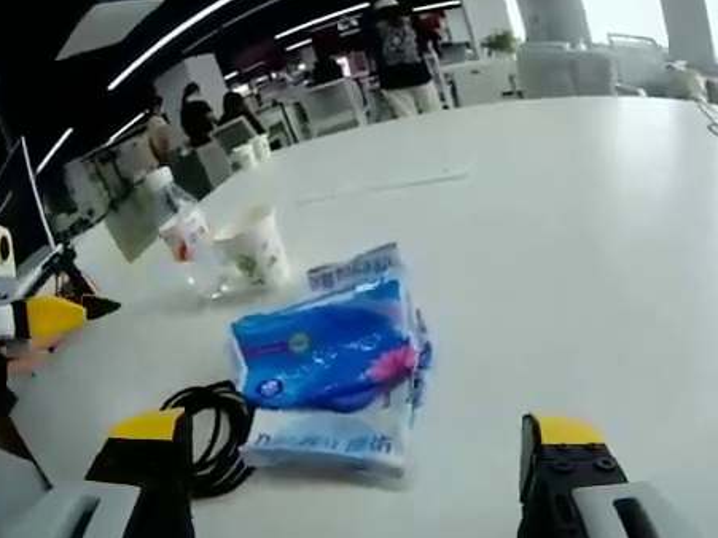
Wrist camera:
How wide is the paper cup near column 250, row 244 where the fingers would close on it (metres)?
0.064 metres

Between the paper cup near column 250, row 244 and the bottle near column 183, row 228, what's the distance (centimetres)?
9.4 centimetres

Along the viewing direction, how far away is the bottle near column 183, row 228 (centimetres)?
35.5 centimetres

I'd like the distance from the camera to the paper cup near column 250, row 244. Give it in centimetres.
34.1 centimetres

